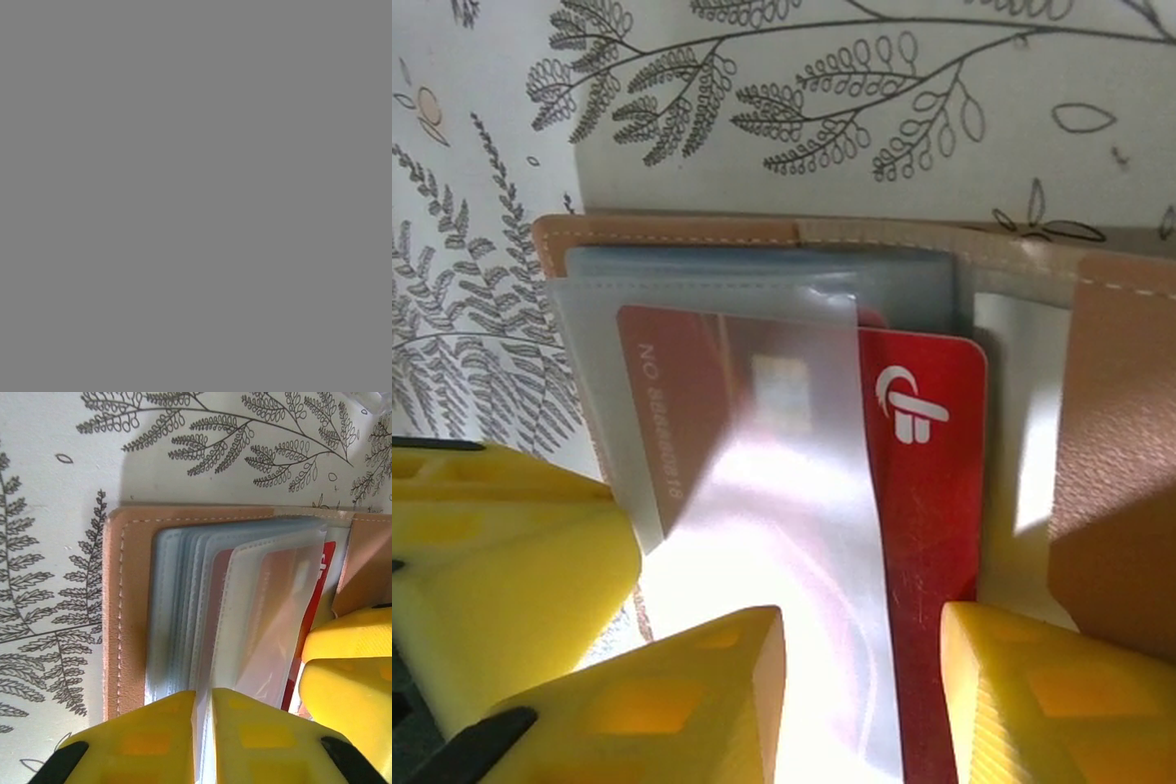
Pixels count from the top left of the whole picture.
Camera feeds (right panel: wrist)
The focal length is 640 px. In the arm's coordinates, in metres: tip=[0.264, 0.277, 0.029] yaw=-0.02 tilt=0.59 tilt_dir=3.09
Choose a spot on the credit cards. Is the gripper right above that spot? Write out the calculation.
Credit cards: pixel (928, 433)
Where the gripper would land: (876, 622)
Offset right in the picture ≈ 0.007 m
Offset up in the picture ≈ 0.034 m
Picture right, in the arm's axes = (cos(yaw), sin(yaw)) = (cos(-0.02), sin(-0.02)) = (1.000, -0.020)
Picture up, in the arm's axes = (-sin(yaw), cos(yaw)) = (0.020, 1.000)
Move = offset right * picture right + offset up * picture up = 0.007 * (1.000, -0.020) + 0.034 * (0.020, 1.000) = (0.008, 0.034) m
New position = tip + move = (0.264, 0.277) + (0.008, 0.034) = (0.272, 0.311) m
Distance to move = sqrt(0.008^2 + 0.034^2) = 0.035 m
Lined up (within 0.02 m)? 0.035 >= 0.02, so no
